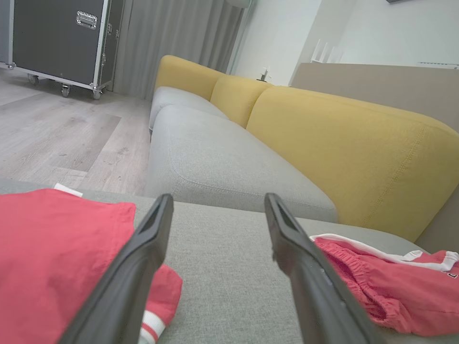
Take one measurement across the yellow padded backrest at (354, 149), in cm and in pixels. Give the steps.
Real size: about 41.5 cm
Edges: (338, 214), (367, 102)
Apparent size = sqrt((367 - 338)^2 + (214 - 102)^2) = 116 px
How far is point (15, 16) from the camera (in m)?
1.747
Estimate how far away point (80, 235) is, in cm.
17.3
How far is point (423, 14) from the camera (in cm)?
117.1
